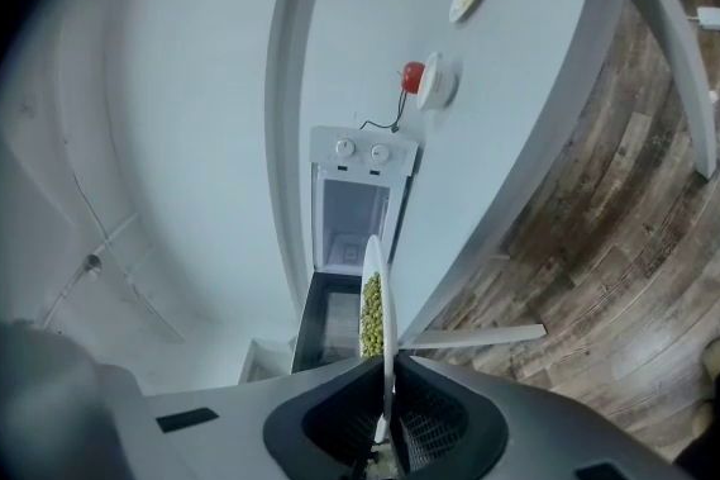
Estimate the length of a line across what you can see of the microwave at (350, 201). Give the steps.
True size ≈ 23.4 cm
Endpoints: (312, 198), (401, 205)
Size in pixels = √((401 - 312)² + (205 - 198)²) = 89 px
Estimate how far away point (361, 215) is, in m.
0.789
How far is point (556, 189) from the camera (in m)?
0.704
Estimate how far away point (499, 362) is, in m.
0.951
